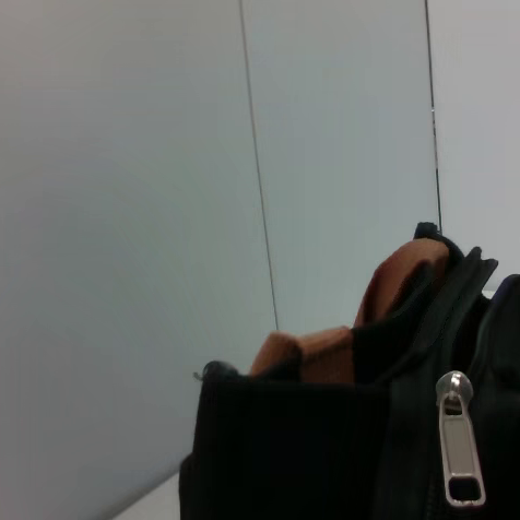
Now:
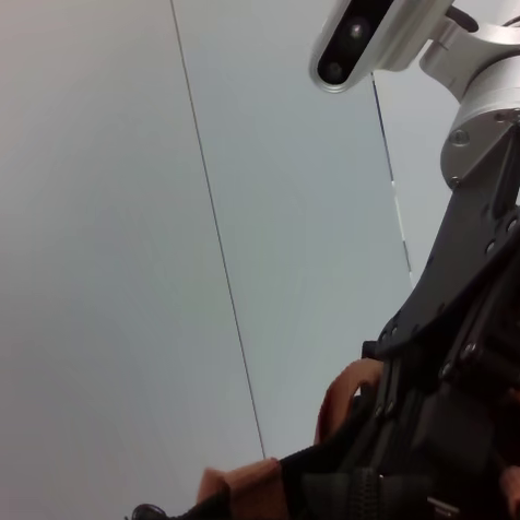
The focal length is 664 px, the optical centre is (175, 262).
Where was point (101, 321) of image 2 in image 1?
[129, 190]
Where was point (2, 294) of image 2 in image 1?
[30, 151]
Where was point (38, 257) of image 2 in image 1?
[68, 115]
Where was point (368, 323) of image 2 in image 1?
[392, 217]
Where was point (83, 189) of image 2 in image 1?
[118, 44]
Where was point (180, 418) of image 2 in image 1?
[201, 296]
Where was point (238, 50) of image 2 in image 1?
out of view
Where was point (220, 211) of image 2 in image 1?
[257, 83]
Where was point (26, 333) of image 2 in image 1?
[54, 195]
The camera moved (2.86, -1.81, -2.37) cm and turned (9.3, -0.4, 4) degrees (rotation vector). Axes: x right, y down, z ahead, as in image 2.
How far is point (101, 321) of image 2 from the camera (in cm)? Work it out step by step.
In image 1: (129, 190)
Lens distortion: small
Without the rotation = (129, 190) rotated by (-9.3, 0.4, -4) degrees = (133, 301)
Disparity in x = 133 − 101 = 32 px
Pixels from centre = 133 − 175 = -42 px
Depth = (focal length × move right − pixels from centre × move ahead) / disparity = (664 × 2.86 − (-42) × (-2.37)) / 32 = (1899.04 − 99.54) / 32 = 1799.5 / 32 = 56.2 cm
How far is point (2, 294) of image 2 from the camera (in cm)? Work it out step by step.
In image 1: (30, 151)
Lens distortion: small
Without the rotation = (30, 151) rotated by (-9.3, 0.4, -4) degrees = (33, 270)
Disparity in x = 33 − 2 = 31 px
Pixels from centre = 33 − 175 = -142 px
Depth = (focal length × move right − pixels from centre × move ahead) / disparity = (664 × 2.86 − (-142) × (-2.37)) / 31 = (1899.04 − 336.54) / 31 = 1562.5 / 31 = 50.4 cm
